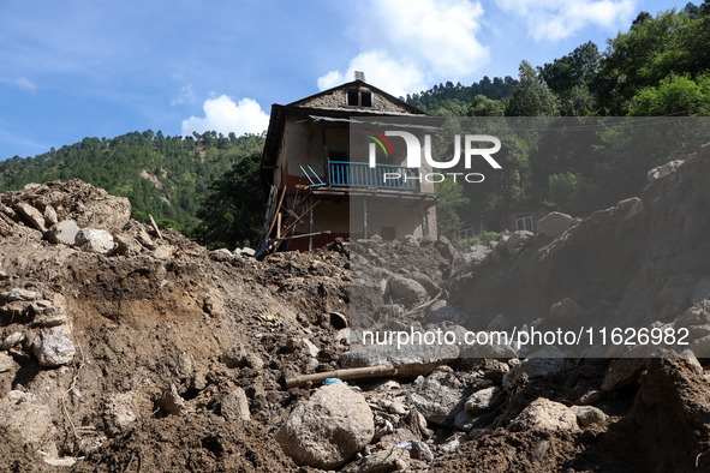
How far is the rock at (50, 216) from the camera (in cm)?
1028.9
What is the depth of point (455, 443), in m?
6.07
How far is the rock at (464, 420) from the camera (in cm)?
649.2
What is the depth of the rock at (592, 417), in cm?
532.4
